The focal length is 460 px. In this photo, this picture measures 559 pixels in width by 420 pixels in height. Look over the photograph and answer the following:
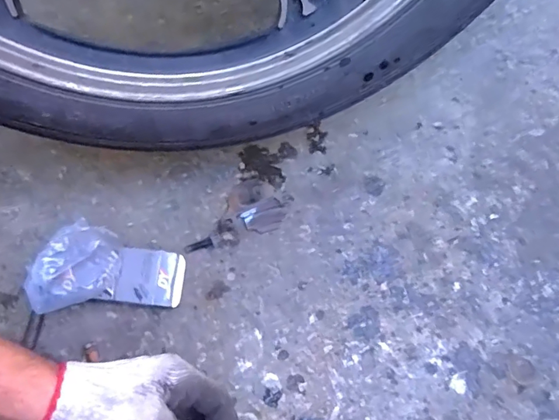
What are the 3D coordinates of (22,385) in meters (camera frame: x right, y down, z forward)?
(-0.158, 0.108, 0.274)

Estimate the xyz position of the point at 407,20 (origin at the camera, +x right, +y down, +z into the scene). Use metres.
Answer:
(0.100, -0.148, 0.364)

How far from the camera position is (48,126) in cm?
37.6

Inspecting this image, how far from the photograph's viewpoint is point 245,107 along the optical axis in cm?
39.8

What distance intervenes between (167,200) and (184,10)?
26.2 cm

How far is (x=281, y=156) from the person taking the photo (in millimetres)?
527

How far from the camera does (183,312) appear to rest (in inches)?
18.47

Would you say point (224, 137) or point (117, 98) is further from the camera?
point (224, 137)

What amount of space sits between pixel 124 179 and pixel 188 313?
171mm

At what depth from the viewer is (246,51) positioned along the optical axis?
389mm

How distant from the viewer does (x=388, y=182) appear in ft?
1.700

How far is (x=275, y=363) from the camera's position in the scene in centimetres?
45.1

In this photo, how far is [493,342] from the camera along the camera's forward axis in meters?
0.462

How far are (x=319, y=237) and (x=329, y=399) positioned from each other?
6.40 inches

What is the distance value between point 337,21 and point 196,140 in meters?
0.156

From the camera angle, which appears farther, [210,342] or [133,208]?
[133,208]

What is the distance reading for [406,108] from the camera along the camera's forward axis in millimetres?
548

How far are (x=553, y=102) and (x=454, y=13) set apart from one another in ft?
0.862

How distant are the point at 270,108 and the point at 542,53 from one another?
0.382 meters

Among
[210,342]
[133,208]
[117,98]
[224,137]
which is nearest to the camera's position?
[117,98]

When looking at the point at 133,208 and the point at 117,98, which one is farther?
the point at 133,208

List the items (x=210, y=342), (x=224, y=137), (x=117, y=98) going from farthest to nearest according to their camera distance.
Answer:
1. (x=210, y=342)
2. (x=224, y=137)
3. (x=117, y=98)

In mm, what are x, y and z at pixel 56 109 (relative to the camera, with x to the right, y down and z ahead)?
(-180, -81, 364)
